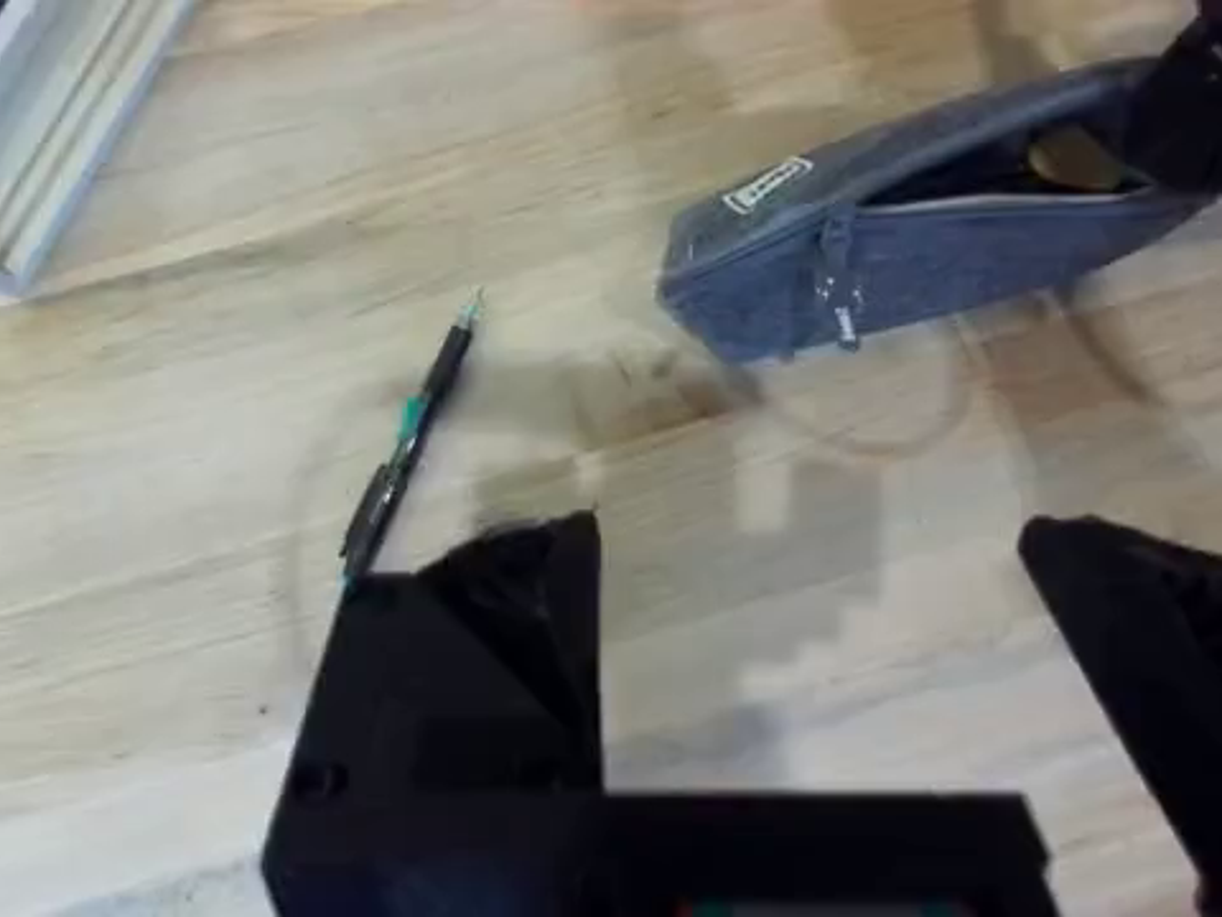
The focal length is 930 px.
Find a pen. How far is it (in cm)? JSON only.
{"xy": [411, 457], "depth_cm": 43.2}
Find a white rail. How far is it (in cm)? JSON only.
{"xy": [26, 128], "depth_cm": 41.6}
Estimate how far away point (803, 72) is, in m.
0.447
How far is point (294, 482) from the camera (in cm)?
43.5
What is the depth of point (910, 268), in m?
0.379
